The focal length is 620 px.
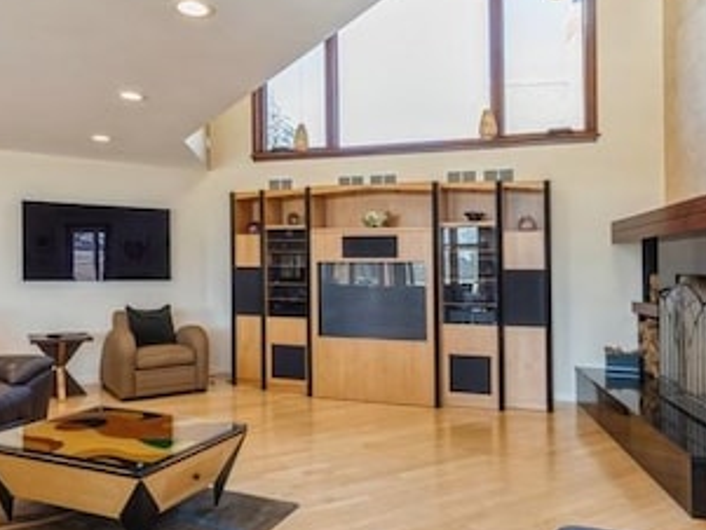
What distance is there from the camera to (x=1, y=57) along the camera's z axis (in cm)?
345

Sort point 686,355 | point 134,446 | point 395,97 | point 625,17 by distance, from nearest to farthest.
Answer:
point 134,446
point 686,355
point 625,17
point 395,97

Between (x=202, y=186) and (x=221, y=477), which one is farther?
(x=202, y=186)

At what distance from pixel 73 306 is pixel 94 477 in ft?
13.5

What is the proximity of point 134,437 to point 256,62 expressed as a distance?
2.11m

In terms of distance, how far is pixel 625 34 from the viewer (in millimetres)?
5237

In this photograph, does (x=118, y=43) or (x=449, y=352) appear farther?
(x=449, y=352)

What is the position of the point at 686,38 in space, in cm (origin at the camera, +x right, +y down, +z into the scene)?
(247, -167, 457)

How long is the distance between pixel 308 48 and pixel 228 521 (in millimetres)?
2414

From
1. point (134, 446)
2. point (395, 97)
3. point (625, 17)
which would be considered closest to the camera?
point (134, 446)

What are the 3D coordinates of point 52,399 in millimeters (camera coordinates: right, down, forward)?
(-2672, 1210, 5607)

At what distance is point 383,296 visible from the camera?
18.6ft

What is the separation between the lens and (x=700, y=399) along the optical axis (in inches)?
145

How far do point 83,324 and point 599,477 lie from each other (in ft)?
16.6

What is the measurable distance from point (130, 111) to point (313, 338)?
2.55 meters

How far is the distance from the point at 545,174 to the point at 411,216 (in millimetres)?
1283

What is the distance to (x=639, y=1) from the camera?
204 inches

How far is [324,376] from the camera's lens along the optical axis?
19.0ft

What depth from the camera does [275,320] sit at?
610 cm

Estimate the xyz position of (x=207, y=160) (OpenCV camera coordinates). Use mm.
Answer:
(-1573, -1135, 6863)

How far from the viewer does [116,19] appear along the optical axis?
116 inches

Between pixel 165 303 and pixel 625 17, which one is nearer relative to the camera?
pixel 625 17

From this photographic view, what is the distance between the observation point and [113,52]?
11.1 ft
